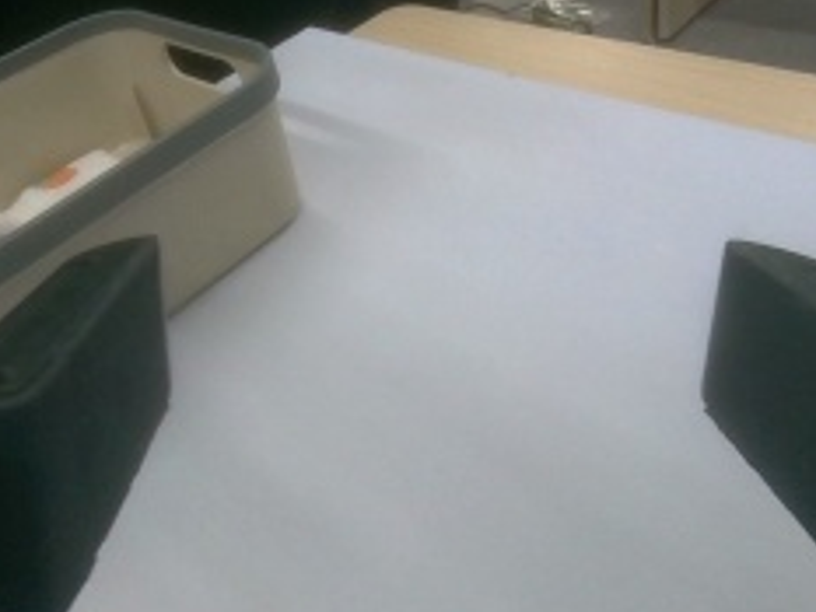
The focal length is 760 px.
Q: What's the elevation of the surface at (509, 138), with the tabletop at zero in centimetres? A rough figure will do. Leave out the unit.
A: 0
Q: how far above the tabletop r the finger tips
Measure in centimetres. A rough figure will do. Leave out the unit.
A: 16
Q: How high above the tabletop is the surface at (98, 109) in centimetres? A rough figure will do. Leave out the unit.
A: 4
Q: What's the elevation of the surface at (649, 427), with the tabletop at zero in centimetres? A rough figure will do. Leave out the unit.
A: 0
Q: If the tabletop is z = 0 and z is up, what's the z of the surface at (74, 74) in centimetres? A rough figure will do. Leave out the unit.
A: 6
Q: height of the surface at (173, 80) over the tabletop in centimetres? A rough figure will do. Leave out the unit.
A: 5
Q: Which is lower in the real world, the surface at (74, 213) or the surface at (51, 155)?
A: surface at (51, 155)
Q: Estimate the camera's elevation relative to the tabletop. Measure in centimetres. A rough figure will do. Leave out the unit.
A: 24
